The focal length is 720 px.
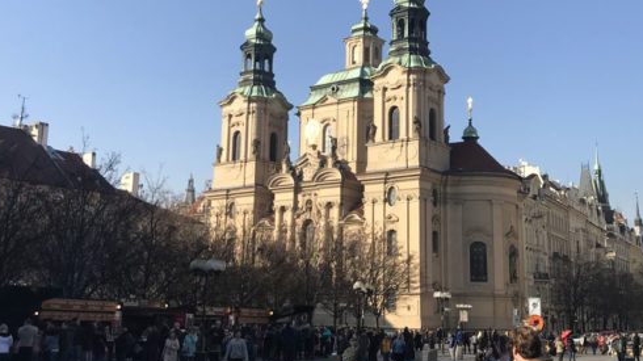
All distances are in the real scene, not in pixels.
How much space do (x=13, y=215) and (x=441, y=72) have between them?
150ft

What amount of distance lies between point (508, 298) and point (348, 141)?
74.2ft

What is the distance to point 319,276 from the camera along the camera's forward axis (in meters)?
52.1

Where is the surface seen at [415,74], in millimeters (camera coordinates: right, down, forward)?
(8391, -9519, 65422)

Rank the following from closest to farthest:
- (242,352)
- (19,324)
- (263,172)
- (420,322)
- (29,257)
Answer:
(242,352), (19,324), (29,257), (420,322), (263,172)

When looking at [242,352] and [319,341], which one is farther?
[319,341]

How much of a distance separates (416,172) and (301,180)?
1283cm

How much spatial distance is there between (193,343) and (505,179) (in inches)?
1847

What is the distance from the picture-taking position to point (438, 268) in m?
63.5

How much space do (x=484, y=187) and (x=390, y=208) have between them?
8.76 metres

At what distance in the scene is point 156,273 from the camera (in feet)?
133

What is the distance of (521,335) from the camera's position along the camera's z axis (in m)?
5.25

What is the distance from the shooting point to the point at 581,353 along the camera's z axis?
5461cm

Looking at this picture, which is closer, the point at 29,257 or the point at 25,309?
the point at 25,309

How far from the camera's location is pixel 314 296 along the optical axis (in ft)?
167

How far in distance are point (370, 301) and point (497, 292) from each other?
14.7 metres

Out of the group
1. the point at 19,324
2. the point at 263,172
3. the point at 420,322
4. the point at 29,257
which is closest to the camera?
the point at 19,324

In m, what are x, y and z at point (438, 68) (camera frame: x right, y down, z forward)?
(10.81, -10.28, 67.44)

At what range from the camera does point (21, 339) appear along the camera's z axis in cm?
2064

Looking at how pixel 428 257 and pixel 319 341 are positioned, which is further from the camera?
pixel 428 257

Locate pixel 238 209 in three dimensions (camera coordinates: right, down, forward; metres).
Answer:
(-8.54, 2.96, 73.49)

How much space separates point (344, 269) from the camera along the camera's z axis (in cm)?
5345

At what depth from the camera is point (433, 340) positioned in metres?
46.9
